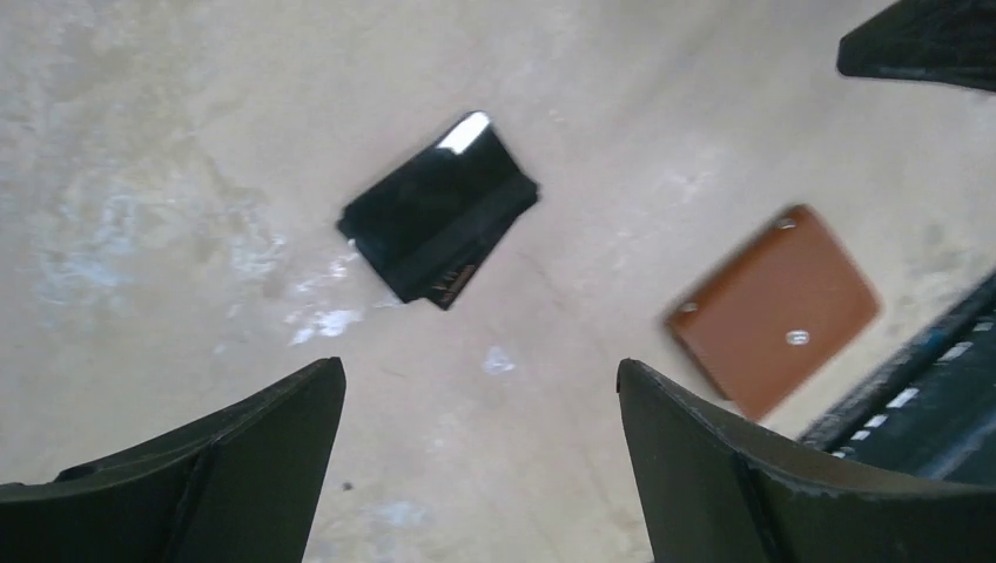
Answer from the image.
* **estimated depth of the brown card holder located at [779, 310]:** 0.28 m
* **the brown card holder side-to-side offset from the gripper axis:** 0.16 m right
